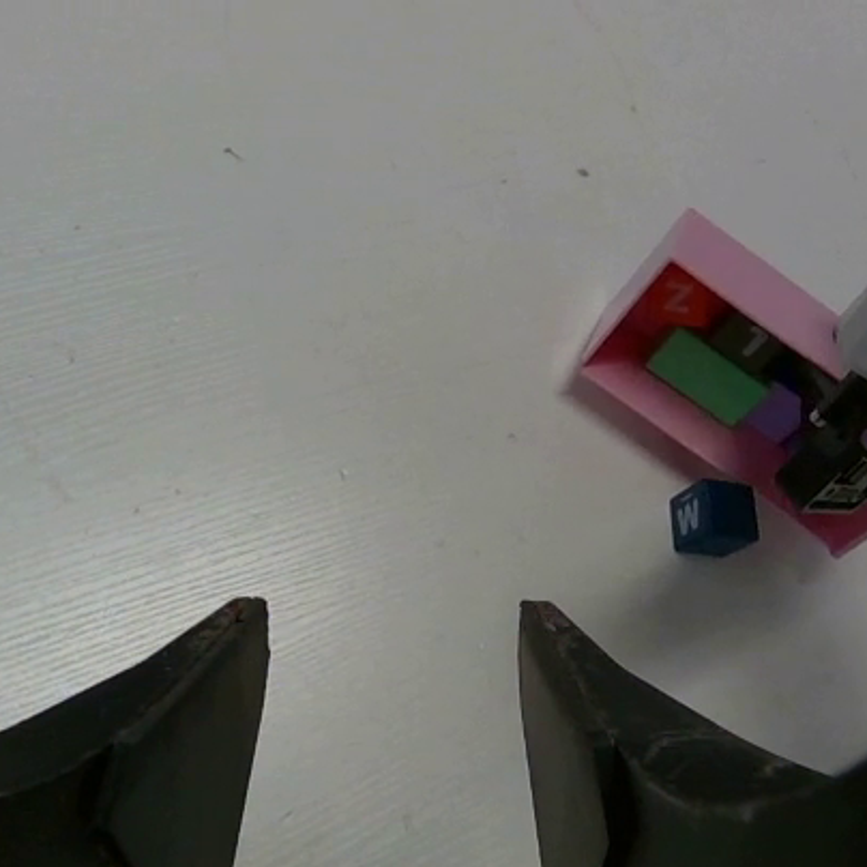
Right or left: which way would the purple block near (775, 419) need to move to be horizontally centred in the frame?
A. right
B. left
B.
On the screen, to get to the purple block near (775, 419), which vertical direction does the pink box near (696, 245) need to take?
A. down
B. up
A.
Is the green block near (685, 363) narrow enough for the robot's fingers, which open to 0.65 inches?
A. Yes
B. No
B.
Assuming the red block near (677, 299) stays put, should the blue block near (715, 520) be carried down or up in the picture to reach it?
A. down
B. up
B.
